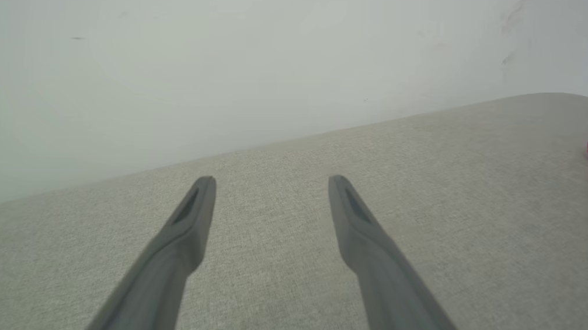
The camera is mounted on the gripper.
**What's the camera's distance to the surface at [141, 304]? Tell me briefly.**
6.2 cm or so.

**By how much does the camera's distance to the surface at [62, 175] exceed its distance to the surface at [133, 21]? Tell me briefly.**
Roughly 7.2 cm.

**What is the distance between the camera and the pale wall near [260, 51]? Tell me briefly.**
Its depth is about 49.0 cm.

